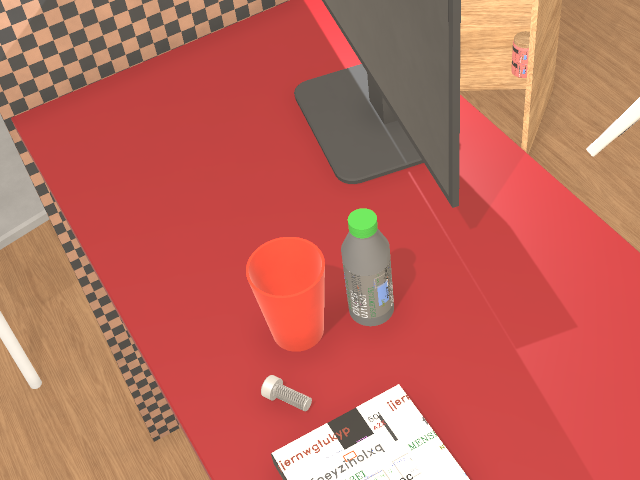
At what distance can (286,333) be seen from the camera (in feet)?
3.34

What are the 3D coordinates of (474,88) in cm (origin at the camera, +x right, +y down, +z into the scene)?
(44.5, -43.7, 272.5)

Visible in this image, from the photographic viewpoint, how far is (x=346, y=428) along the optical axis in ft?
3.13

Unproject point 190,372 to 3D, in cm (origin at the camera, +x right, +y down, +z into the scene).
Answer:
(-14.3, 14.7, 104.5)

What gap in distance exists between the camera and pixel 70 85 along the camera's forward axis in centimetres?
139.3

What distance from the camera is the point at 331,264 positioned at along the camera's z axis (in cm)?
112.7

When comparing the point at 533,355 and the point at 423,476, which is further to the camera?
the point at 533,355

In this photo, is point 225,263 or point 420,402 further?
point 225,263

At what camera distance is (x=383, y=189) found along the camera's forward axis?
3.940 feet

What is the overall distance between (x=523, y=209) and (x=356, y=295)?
264 millimetres

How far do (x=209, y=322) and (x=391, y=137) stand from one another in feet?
1.17

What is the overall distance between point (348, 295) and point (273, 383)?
0.426ft

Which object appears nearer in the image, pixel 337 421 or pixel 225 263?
pixel 337 421

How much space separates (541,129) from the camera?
259.2cm

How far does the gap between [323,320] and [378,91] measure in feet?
1.16

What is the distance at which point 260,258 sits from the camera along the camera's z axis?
1011 mm

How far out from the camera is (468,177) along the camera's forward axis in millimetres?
1200
